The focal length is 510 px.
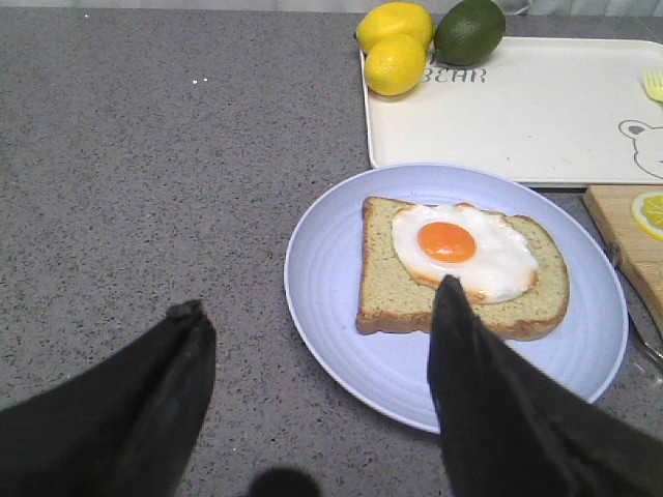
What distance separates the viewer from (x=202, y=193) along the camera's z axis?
0.44 metres

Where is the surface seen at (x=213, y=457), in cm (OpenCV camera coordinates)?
(-6.7, 13.0, 28.8)

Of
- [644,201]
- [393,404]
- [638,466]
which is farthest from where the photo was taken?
[644,201]

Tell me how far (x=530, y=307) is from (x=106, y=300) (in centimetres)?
29.0

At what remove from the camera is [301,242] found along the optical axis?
369mm

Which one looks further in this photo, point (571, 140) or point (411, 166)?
point (571, 140)

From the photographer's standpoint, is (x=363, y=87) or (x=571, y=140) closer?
(x=571, y=140)

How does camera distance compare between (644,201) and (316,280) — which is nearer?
(316,280)

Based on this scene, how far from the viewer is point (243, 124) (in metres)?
0.51

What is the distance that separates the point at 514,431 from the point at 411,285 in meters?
0.27

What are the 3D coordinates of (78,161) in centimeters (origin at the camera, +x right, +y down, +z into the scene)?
(-23.0, -5.8, 46.3)

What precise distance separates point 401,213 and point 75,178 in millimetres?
285

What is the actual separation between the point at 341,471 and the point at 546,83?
1.546ft

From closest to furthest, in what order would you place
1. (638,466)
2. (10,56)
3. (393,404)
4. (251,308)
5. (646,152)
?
(638,466) → (393,404) → (251,308) → (646,152) → (10,56)

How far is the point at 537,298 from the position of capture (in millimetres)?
339

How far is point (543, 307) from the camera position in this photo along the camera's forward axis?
335 millimetres

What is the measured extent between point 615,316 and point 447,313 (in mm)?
269

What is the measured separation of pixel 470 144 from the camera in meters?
0.49

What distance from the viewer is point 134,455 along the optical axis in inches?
3.03

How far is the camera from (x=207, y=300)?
361mm

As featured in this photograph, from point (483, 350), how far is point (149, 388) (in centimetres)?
5.9

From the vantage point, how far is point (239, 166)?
1.521 feet

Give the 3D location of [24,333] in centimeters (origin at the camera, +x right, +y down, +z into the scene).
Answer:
(-20.4, 7.2, 34.0)
